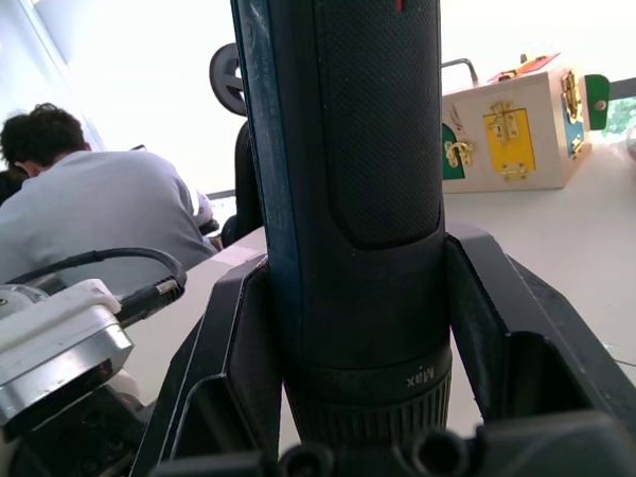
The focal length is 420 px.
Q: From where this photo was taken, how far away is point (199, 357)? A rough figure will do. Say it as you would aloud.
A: Sixty-four millimetres
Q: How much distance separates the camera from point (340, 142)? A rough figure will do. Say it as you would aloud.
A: Sixty-six millimetres
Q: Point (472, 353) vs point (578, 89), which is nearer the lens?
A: Point (472, 353)
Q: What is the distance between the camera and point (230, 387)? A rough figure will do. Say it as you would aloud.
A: Sixty-one millimetres
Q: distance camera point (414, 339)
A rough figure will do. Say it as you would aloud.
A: Seventy-nine millimetres
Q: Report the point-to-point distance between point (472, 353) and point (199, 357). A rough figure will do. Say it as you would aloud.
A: Forty-five millimetres
